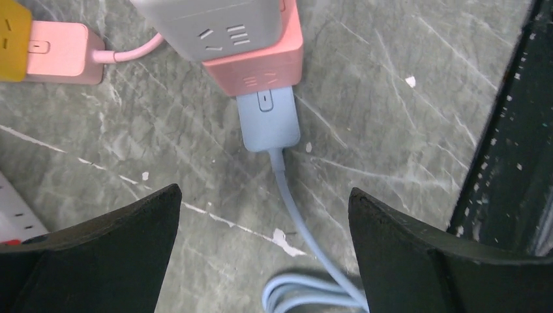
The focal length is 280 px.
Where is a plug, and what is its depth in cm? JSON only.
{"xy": [64, 42], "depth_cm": 22.2}
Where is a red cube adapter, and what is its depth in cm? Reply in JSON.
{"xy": [259, 70], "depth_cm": 17.4}
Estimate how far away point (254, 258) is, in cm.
23.7
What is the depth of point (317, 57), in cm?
24.7
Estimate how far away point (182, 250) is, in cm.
23.8
